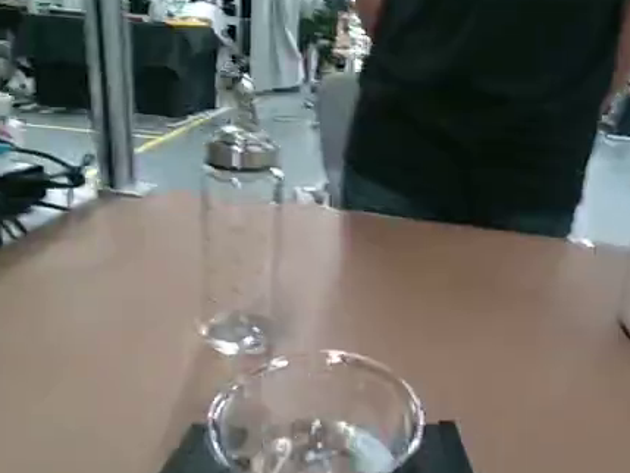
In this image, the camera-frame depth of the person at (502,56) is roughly 72 cm.
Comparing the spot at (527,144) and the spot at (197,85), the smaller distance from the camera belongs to the spot at (527,144).
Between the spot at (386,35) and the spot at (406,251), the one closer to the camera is the spot at (406,251).
